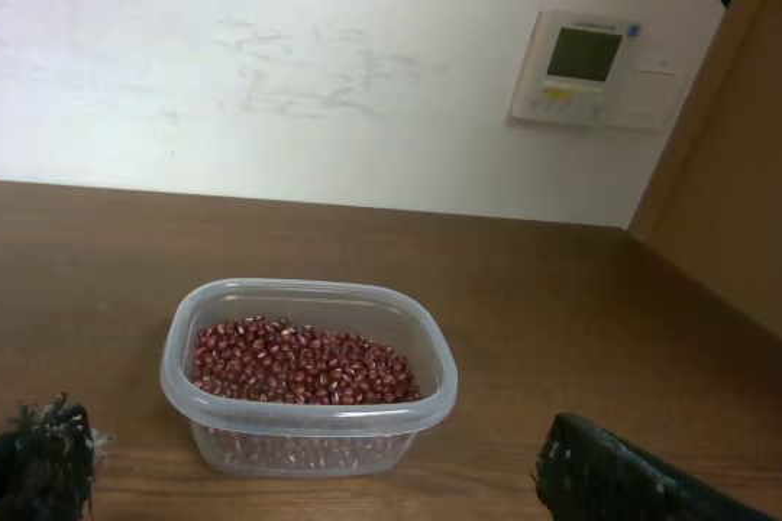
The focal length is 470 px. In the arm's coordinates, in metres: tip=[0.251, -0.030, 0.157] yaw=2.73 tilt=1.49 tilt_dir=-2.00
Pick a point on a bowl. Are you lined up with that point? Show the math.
Bowl: at (284, 440)
Where the gripper would land if lowered straight down: below the image
Gap right in the image ≈ -0.007 m
Gap up in the image ≈ 0.101 m
Image right, in the arm's axes = (cos(yaw), sin(yaw)) = (cos(2.73), sin(2.73)) = (-0.916, 0.400)
Image up, in the arm's axes = (-sin(yaw), cos(yaw)) = (-0.400, -0.916)
Move = gap right · image right + gap up · image up = -0.007 · (-0.916, 0.400) + 0.101 · (-0.400, -0.916) = (-0.034, -0.095) m
Goal = tip + move = (0.251, -0.030) + (-0.034, -0.095) = (0.217, -0.125) m
Length of the move = √((-0.034)² + (-0.095)²) = 0.101 m
Lined up (within 0.02 m)? 0.101 ≥ 0.02, so no
